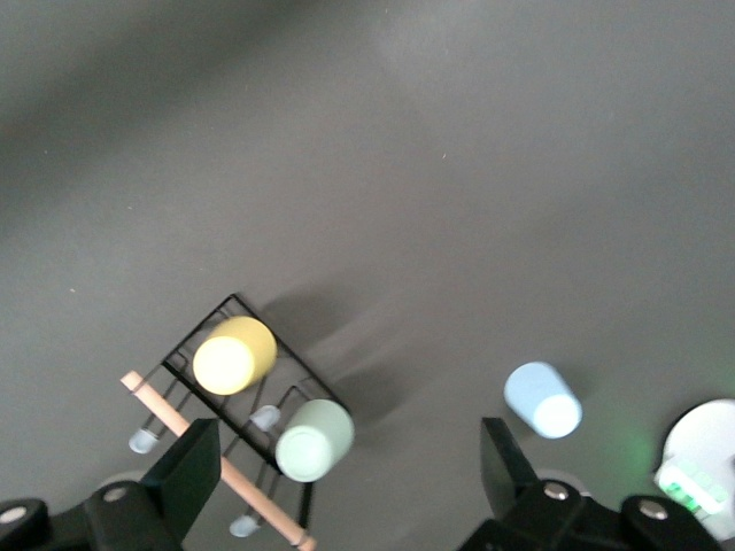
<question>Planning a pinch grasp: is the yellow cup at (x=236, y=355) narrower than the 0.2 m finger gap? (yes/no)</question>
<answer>Yes.</answer>
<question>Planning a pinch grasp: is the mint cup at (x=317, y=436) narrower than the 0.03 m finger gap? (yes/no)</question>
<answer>No.</answer>
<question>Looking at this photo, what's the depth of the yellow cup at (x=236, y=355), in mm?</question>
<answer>About 429 mm.</answer>
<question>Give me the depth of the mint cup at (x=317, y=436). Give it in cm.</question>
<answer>About 44.2 cm.</answer>
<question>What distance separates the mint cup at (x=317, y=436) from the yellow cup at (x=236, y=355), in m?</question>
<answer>About 0.115 m.</answer>
